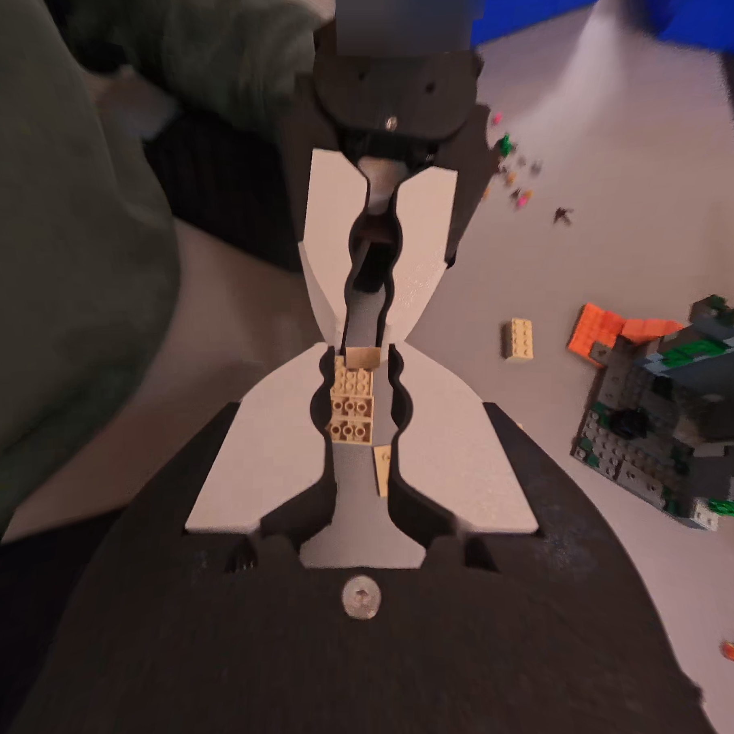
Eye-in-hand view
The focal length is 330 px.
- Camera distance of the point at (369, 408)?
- ~224mm
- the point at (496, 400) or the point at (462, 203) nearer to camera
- the point at (462, 203)
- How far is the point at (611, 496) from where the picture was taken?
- ~239mm
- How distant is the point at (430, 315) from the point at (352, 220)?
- ~131mm
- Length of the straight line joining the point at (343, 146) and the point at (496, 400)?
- ~194mm
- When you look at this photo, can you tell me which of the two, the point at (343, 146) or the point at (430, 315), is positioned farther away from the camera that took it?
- the point at (430, 315)
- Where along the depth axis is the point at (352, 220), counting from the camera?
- ~148mm
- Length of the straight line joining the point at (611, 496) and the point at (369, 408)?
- ~187mm
